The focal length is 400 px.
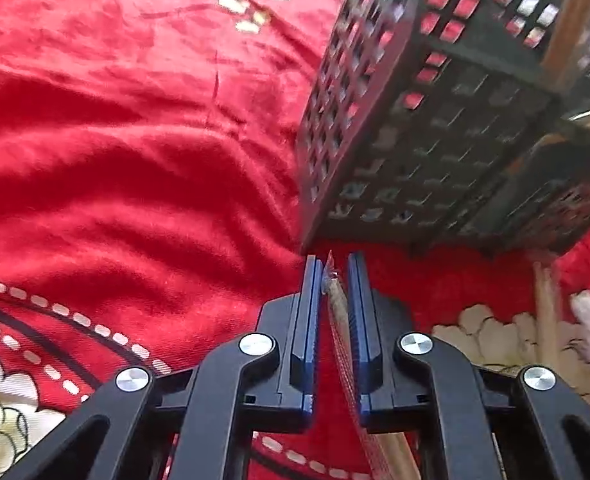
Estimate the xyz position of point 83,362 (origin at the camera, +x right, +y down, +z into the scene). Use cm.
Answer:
(-7.4, 4.6, 12.1)

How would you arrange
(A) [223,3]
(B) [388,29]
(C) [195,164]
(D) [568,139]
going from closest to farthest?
(B) [388,29]
(D) [568,139]
(C) [195,164]
(A) [223,3]

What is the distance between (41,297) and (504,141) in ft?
0.583

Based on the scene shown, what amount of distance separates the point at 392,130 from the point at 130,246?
4.19 inches

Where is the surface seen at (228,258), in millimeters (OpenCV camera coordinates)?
(-26, 8, 157)

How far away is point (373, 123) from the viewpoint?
112 millimetres

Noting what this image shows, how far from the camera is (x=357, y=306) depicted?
0.098 m

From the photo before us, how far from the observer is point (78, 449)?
58 millimetres

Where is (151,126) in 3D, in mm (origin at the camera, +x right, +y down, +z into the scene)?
(-67, -50, 171)

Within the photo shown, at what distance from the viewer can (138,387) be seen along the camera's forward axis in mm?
72

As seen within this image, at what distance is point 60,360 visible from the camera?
118 millimetres

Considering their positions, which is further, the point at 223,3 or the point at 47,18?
the point at 223,3

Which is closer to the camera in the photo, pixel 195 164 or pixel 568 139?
pixel 568 139

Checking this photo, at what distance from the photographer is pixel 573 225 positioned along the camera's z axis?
189mm

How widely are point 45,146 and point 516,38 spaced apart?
0.205 meters

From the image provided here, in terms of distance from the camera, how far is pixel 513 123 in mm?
114

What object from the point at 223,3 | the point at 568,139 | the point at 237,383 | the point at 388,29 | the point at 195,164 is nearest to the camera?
the point at 237,383

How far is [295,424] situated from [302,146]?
5.48 inches

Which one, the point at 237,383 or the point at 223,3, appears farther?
the point at 223,3

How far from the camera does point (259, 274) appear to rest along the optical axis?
158 millimetres

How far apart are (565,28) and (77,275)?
190 mm

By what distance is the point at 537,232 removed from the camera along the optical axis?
19.0cm

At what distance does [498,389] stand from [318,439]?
76mm
